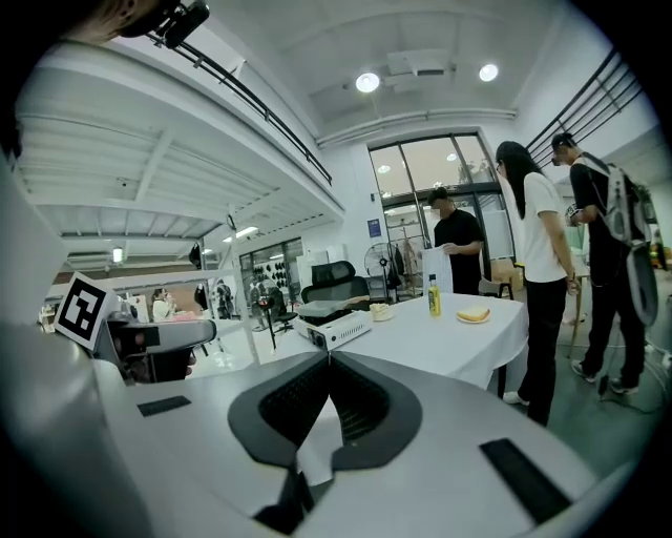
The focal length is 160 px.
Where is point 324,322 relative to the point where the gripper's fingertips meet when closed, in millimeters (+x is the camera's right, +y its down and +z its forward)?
(-27, 164, 575)

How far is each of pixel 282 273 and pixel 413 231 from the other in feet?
12.96

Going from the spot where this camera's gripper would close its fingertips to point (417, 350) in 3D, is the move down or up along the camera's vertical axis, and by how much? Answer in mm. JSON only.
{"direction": "down", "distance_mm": 196}

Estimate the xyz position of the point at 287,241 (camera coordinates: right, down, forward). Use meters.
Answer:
(-1.430, -0.994, 4.818)

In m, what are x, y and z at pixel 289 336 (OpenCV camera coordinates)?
(-0.224, 0.329, 0.771)

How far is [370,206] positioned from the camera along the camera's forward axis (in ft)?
12.28

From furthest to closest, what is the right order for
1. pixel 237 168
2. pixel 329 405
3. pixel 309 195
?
pixel 309 195, pixel 237 168, pixel 329 405

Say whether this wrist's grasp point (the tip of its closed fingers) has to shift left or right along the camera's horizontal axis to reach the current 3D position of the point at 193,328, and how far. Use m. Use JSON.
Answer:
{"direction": "left", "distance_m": 0.136}

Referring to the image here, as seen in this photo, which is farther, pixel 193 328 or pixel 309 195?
pixel 309 195

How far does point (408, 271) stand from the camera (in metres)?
3.37

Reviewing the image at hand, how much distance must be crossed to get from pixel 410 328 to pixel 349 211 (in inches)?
148.35

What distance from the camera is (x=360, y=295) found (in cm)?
115.7

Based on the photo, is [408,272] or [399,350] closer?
[399,350]

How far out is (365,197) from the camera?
3763mm

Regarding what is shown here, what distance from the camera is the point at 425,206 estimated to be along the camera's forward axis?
3.48m

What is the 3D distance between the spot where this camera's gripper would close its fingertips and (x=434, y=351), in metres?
0.48

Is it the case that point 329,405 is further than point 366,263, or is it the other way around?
point 366,263

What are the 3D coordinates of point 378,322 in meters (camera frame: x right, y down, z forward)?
(0.229, 0.247, 0.760)

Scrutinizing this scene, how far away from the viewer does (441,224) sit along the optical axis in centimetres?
133.0

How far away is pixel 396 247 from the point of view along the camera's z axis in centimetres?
337.6

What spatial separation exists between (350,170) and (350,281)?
153.51 inches

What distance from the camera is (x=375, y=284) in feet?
12.28

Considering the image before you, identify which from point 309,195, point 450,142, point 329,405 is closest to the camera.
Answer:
point 329,405

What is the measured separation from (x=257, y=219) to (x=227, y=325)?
317.5 cm

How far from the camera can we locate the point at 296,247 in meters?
4.72

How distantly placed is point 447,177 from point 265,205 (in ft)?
14.65

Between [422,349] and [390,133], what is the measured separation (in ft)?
16.63
